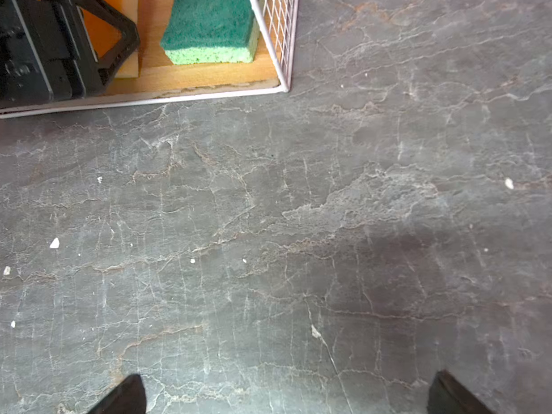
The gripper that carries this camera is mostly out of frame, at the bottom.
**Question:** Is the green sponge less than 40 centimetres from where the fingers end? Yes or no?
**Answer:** Yes.

